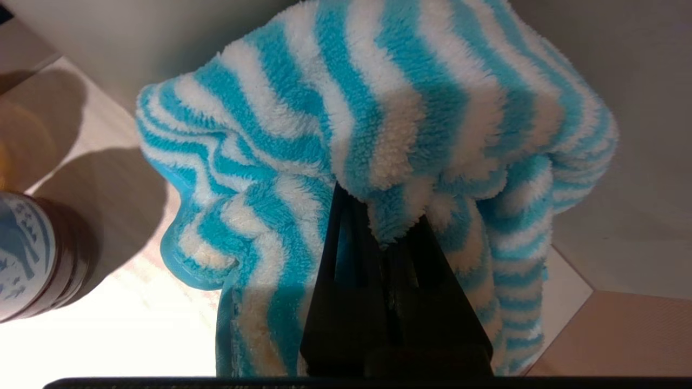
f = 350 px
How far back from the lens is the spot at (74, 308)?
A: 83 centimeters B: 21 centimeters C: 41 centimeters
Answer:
B
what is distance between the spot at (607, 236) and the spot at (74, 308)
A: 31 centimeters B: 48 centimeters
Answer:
A
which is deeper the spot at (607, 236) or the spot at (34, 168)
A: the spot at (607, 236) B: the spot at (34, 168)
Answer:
B
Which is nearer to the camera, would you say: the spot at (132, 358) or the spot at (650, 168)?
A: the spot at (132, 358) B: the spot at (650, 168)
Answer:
B
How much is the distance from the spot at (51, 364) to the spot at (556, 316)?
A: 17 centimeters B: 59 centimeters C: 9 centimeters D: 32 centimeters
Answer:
D
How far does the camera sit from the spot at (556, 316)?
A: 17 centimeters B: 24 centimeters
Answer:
B
